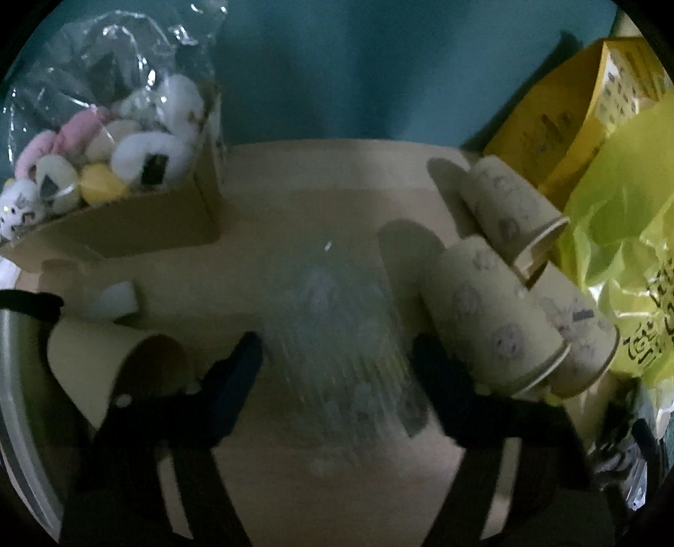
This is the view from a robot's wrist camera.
Q1. What's the camera's distance to the point at (x=387, y=410)? I need it in cm. Leave out the unit.
A1. 13.4

Q2. Depth of the point at (x=300, y=107) from the viewer? I need it in cm. Leave out the unit.
A2. 21.0

Q3. The point at (x=386, y=240) and the point at (x=387, y=410): distance? I need it in cm. Leave out the unit.
A3. 11.6

Q4. Can you tell me whether the point at (x=516, y=282) or the point at (x=258, y=247) is closer to the camera?
A4. point at (x=516, y=282)

